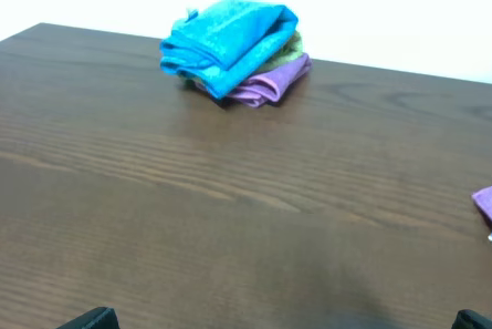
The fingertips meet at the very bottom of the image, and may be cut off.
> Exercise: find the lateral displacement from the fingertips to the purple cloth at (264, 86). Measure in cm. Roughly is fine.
left: 2 centimeters
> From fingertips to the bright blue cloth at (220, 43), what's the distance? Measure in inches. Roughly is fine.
around 14 inches
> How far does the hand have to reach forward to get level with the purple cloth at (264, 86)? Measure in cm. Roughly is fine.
around 39 centimeters
